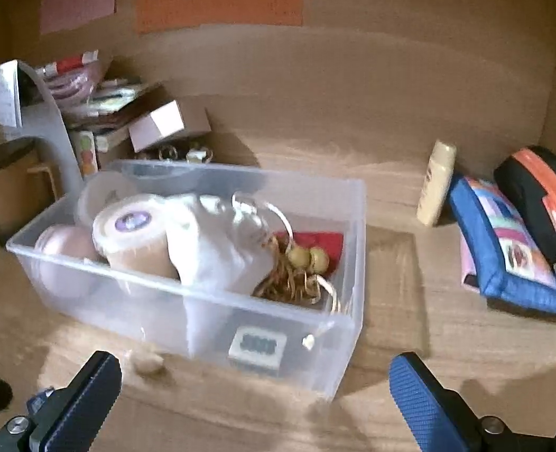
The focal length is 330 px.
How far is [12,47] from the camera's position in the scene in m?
0.349

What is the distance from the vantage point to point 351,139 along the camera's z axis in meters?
0.383

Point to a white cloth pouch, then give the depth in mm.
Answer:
(210, 242), 177 mm

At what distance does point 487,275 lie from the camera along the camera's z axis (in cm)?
22.7

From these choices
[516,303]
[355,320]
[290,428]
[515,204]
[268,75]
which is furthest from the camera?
[268,75]

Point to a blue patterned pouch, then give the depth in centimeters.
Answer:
[512,251], 23.0 centimeters

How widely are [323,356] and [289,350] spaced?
1.9 centimetres

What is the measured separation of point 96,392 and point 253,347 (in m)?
0.110

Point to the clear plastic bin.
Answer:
(331, 336)

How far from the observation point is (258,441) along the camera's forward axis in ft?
0.527

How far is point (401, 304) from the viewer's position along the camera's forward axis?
262 mm

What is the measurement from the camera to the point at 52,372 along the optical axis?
0.181 metres

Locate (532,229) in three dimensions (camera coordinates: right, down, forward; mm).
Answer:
(243, -5, 242)

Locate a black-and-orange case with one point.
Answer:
[549, 203]

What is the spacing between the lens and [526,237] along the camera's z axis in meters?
0.247

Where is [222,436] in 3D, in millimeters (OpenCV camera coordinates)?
(-31, 123, 162)

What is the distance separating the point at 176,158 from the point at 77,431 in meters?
0.326

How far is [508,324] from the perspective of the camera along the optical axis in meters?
0.240

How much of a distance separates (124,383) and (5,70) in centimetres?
31.7

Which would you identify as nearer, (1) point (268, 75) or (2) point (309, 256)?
(2) point (309, 256)

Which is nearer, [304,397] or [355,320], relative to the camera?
[355,320]
